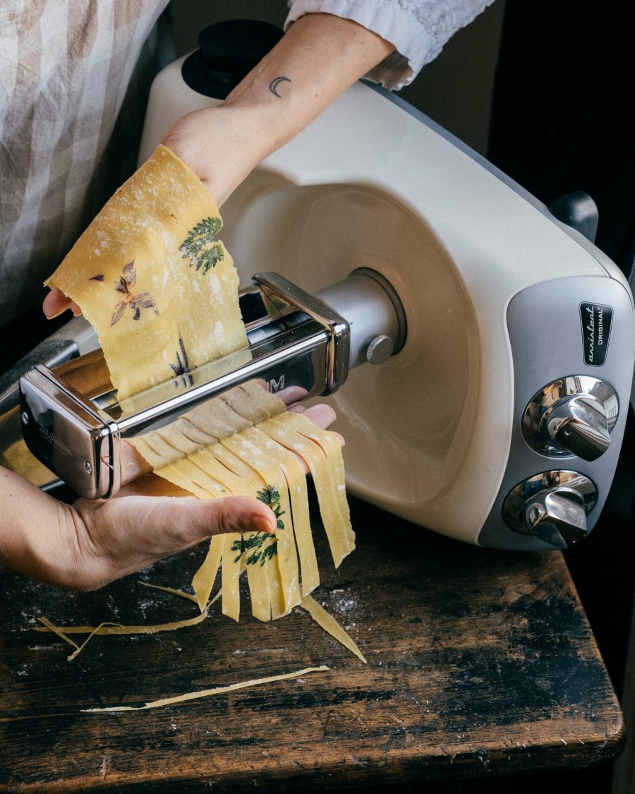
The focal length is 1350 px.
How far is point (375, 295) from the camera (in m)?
0.88
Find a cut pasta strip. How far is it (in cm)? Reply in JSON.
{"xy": [215, 691], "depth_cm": 84.0}
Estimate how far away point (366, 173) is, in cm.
85.7
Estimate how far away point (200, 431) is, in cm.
80.5
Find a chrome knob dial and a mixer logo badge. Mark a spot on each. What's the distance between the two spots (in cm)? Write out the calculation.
Chrome knob dial: at (571, 418), depth ≈ 82.3 cm
Mixer logo badge: at (595, 332), depth ≈ 82.9 cm
Offset across the image ≈ 5.5 cm
Depth offset = 82.9 − 82.3 = 0.6 cm
Total distance = √(offset across the image² + depth offset²) = √(5.5² + 0.6²) = 5.5 cm
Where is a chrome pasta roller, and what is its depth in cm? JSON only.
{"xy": [267, 364], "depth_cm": 79.8}
